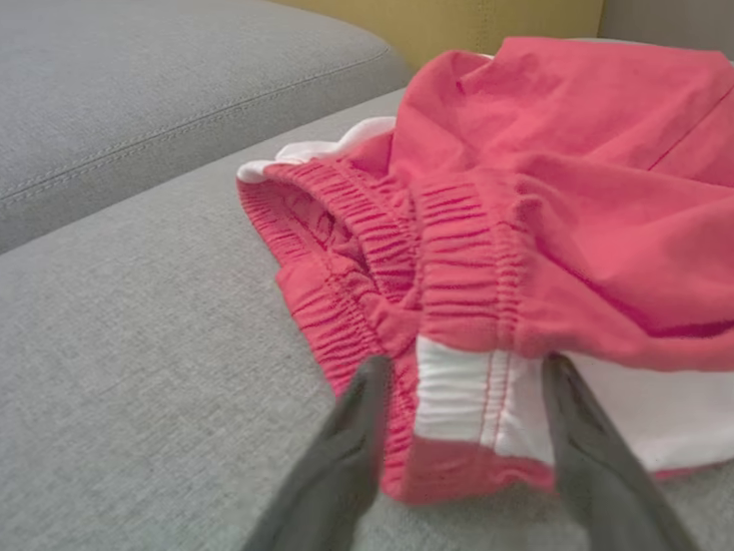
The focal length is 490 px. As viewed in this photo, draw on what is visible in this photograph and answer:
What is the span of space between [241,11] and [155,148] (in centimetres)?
28.5

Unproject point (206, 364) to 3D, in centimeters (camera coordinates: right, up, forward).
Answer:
(-4.8, -2.7, 15.8)

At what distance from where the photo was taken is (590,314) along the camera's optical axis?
0.096 metres

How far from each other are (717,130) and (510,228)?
12.6cm

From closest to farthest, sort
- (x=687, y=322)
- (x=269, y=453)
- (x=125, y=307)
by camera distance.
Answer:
1. (x=687, y=322)
2. (x=269, y=453)
3. (x=125, y=307)

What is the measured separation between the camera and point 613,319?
9.8 cm

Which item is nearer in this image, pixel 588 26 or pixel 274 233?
pixel 274 233

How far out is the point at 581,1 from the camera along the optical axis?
0.650m

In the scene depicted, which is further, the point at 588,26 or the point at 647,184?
the point at 588,26

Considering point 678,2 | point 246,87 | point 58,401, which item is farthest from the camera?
point 678,2

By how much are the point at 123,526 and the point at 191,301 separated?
8.1 cm

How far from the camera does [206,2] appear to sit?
0.666m

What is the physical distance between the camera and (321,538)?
0.211 ft

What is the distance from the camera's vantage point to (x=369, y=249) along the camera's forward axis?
0.478 ft

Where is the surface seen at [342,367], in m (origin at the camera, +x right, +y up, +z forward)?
(-0.006, -0.025, 0.133)

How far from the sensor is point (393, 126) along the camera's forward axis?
20.2 centimetres

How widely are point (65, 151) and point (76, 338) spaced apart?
290 millimetres

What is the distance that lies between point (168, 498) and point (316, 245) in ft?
0.287

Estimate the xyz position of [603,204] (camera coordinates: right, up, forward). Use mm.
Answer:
(72, 22, 142)

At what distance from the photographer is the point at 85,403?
154 mm

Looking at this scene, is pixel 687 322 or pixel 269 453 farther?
pixel 269 453

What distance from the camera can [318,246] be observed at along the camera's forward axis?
6.79 inches

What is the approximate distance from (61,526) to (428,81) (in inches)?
7.82
